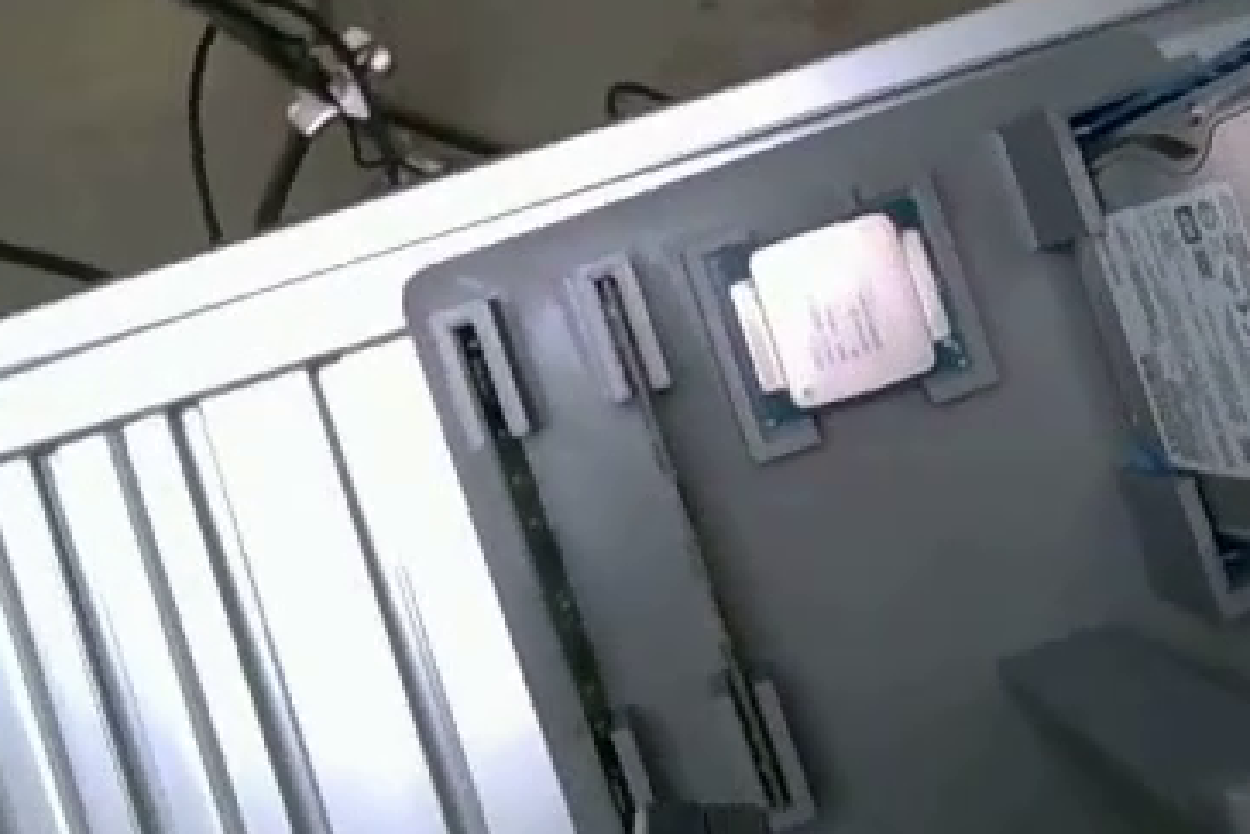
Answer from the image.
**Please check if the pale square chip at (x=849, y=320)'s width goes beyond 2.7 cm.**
Yes.

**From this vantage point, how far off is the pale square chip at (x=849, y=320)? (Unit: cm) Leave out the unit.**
33.8

